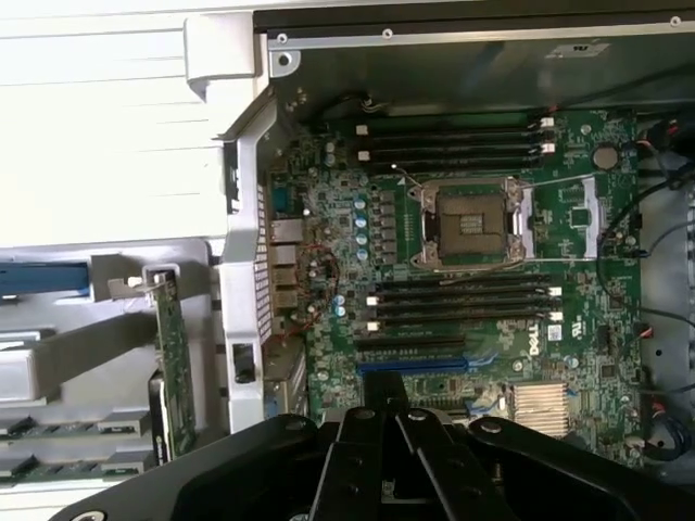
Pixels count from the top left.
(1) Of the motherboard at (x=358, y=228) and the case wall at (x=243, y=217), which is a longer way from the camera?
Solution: motherboard
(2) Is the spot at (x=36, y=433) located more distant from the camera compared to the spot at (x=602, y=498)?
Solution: Yes
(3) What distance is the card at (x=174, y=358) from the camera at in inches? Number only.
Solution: 12.6
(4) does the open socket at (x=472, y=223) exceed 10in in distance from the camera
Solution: Yes
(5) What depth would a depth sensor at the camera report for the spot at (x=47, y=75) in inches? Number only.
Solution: 14.4
